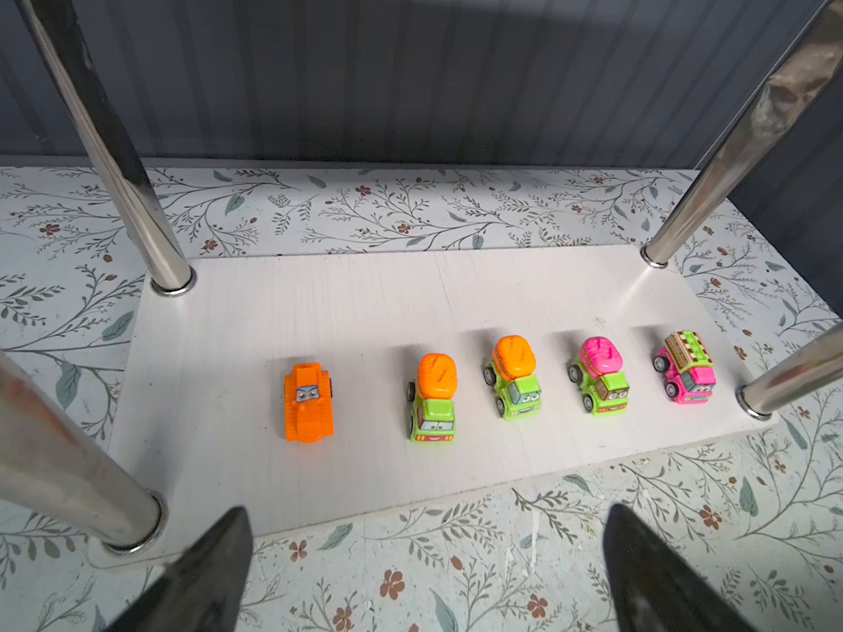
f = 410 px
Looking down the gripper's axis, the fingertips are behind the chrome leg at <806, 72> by 270 millimetres.
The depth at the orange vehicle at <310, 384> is 252 millimetres.
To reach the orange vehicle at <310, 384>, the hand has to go left.
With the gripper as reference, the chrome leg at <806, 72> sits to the right.
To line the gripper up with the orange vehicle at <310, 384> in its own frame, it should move 69 millimetres to the left and 71 millimetres down.
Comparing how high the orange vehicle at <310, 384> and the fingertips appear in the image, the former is higher.
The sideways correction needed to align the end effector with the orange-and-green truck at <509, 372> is 61 millimetres to the right.
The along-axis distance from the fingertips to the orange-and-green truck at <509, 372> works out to 173 millimetres.
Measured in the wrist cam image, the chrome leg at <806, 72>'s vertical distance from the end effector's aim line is 89 millimetres up.
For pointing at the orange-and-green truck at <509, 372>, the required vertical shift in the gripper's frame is down.
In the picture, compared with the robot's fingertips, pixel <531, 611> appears lower.
